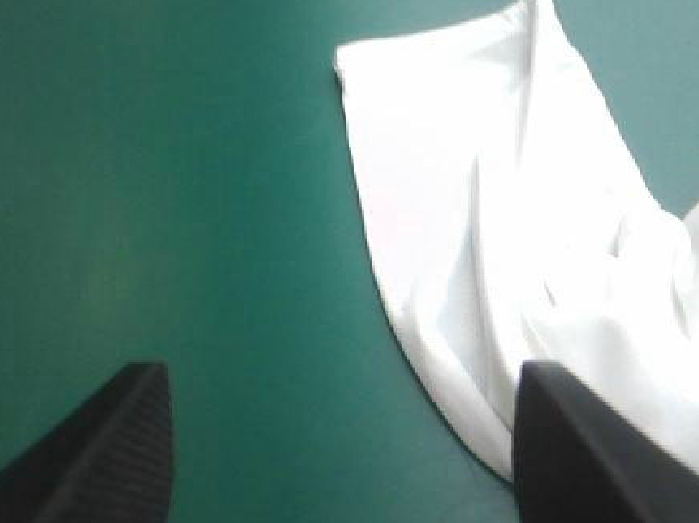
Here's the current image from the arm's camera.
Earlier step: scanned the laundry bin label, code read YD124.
Question: Farther one, the spot at (570, 298) or the spot at (123, 8)? Answer in a sentence.
Answer: Of the spot at (570, 298) and the spot at (123, 8), the camera is farther from the spot at (123, 8).

Question: depth check: the spot at (251, 104) vs the spot at (69, 362), which is farther
Answer in a sentence.
Answer: Checking the spot at (251, 104) against the spot at (69, 362), the farther from the camera turns out to be the spot at (251, 104).

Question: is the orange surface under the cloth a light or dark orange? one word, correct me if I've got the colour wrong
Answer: Green

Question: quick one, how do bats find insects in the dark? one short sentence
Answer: Many bats use echolocation, listening for echoes of their own calls.

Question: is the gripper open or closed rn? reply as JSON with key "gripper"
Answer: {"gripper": "open"}

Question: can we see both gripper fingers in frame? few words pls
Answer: Yes, both are visible.

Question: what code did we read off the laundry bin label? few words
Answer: Code YD124.

